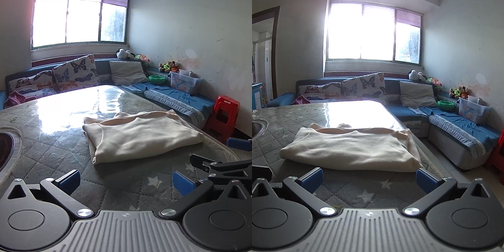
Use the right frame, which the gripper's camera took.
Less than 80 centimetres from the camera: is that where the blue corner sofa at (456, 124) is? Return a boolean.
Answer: false
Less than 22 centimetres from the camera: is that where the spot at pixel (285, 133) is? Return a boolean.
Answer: false
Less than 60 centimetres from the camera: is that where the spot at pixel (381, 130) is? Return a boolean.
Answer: true
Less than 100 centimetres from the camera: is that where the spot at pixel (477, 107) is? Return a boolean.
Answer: false
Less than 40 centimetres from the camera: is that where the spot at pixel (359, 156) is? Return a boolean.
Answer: true
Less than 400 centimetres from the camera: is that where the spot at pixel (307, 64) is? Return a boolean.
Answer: true
